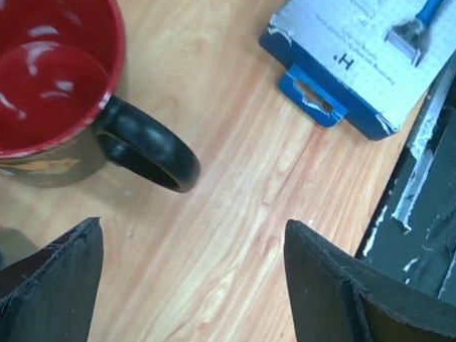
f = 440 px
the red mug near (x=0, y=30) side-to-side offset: left by 10.8cm
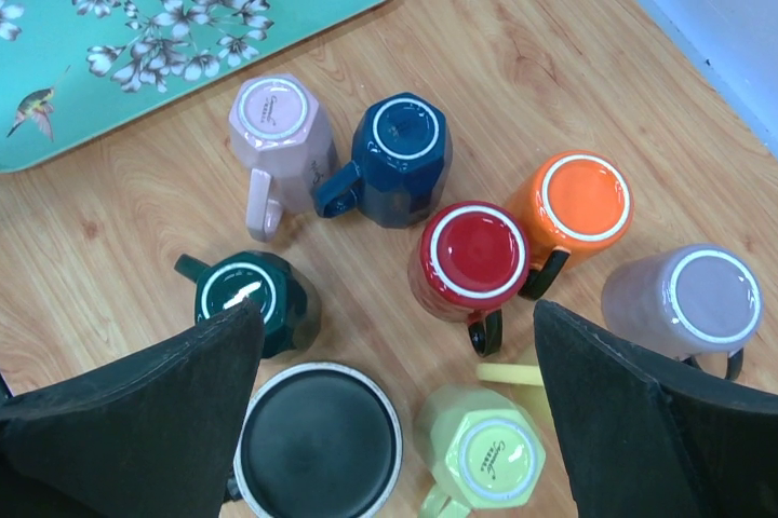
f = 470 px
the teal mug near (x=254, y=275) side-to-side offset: left by 8.7cm
